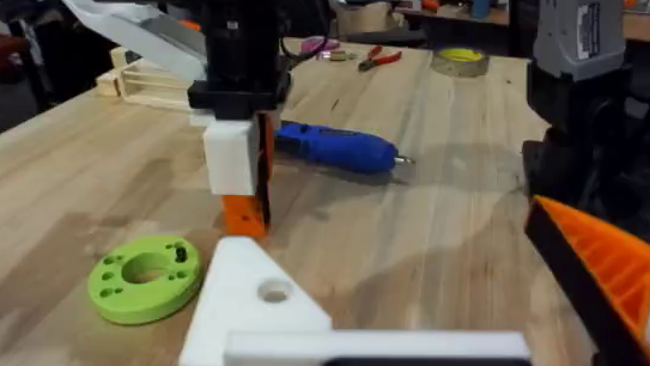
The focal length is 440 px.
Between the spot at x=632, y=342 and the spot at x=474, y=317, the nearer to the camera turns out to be the spot at x=632, y=342.
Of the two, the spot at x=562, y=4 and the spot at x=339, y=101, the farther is the spot at x=339, y=101.
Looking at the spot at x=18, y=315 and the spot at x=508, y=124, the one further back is the spot at x=508, y=124.
